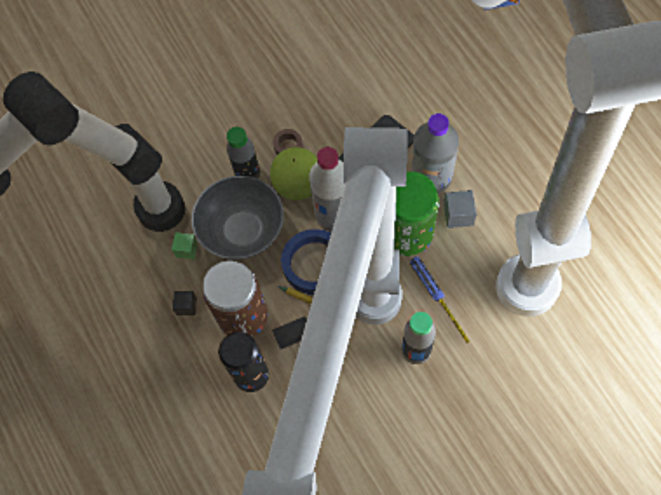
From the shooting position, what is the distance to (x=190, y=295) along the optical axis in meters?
1.24

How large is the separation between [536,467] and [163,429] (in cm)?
54.4

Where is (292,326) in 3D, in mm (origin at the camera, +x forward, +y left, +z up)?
(1209, 57, -118)

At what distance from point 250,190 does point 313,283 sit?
190 millimetres

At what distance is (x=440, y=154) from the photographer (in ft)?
3.99

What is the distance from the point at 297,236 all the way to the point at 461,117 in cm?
35.1

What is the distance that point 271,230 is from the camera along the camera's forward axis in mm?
1290

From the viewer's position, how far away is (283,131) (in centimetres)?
135.8

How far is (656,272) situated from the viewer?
1243 mm

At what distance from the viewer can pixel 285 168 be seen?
49.83 inches

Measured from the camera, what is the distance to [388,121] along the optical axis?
136.9cm

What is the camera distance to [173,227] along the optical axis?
1311 mm

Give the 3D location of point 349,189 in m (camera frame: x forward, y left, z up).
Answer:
(0.861, -0.020, 0.061)

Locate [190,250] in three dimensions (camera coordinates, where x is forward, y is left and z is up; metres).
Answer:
(1.268, 0.216, -0.005)

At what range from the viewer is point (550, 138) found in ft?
4.43
